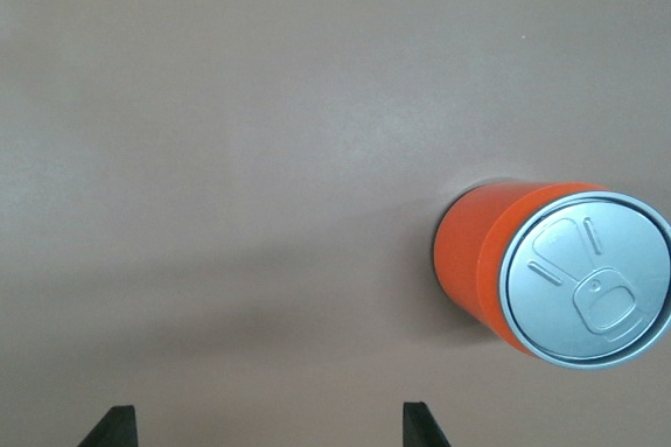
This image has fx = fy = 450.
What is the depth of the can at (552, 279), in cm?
42.2
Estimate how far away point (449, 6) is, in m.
0.571
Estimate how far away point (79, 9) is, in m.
0.587
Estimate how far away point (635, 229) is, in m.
0.400
